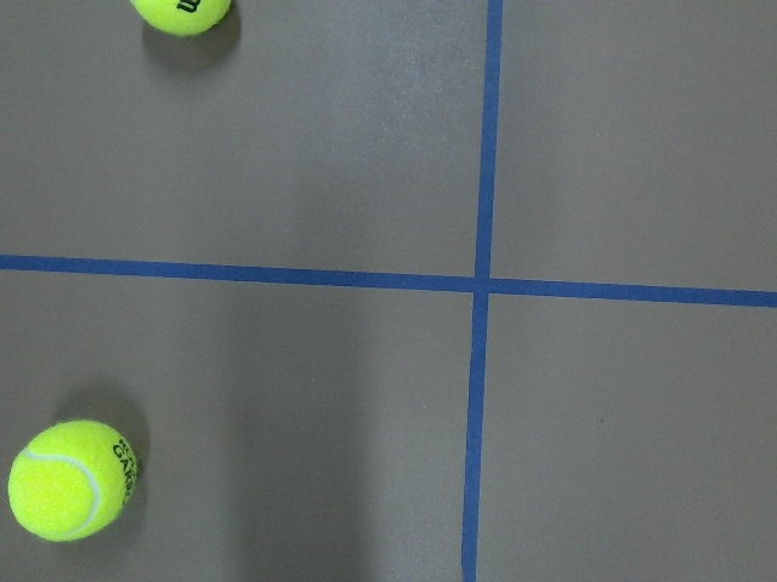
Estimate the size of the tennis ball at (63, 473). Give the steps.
Real size ≈ 6.6 cm
Opposite edges: (31, 441), (111, 520)
Size in the image = √((111 − 31)² + (520 − 441)²) = 112 px
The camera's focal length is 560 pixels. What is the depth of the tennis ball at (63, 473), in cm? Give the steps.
Distance from the camera = focal length × real size / size in the image = 560 × 6.6 / 112 = 33.0 cm
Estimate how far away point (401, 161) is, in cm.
38.1
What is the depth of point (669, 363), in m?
0.371
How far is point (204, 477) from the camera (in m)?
0.375
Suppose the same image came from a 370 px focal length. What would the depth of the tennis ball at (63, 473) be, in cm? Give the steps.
Distance from the camera = focal length × real size / size in the image = 370 × 6.6 / 112 = 21.8 cm
